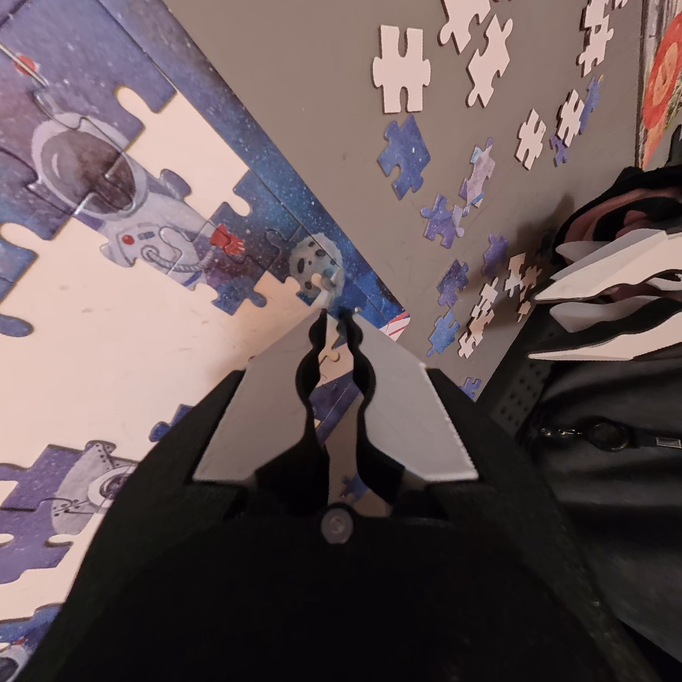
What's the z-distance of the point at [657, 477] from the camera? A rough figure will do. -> 27 centimeters
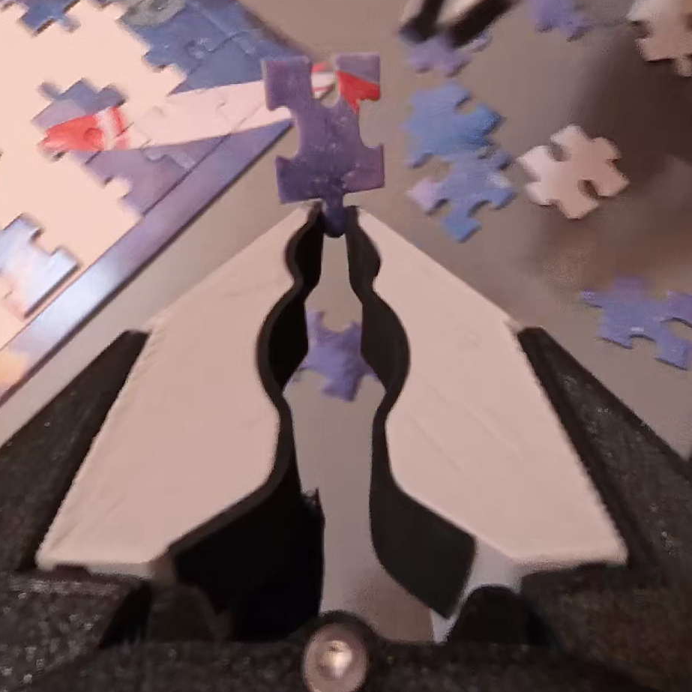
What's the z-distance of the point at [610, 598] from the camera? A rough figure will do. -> 6 centimeters
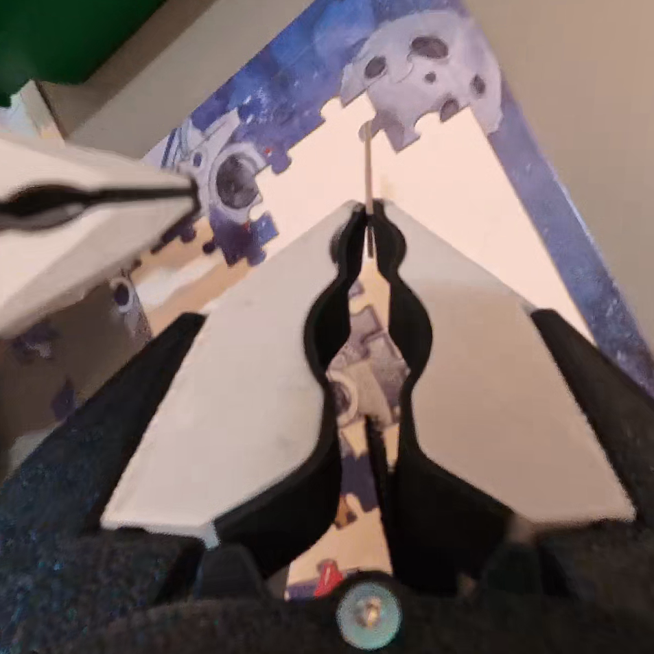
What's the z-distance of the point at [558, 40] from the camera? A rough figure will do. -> 16 centimeters
